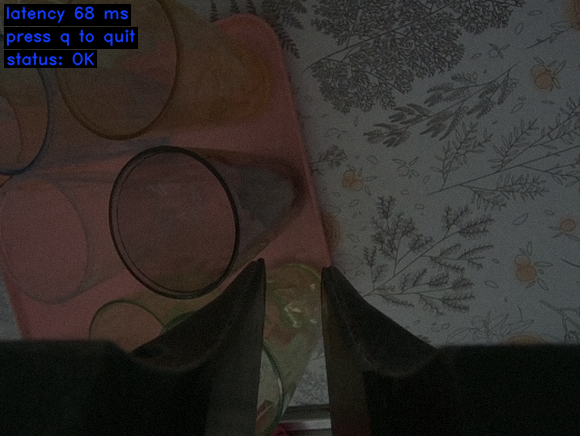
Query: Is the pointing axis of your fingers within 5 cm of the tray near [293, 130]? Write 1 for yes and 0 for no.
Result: 0
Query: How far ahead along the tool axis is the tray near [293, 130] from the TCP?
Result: Around 19.2 cm.
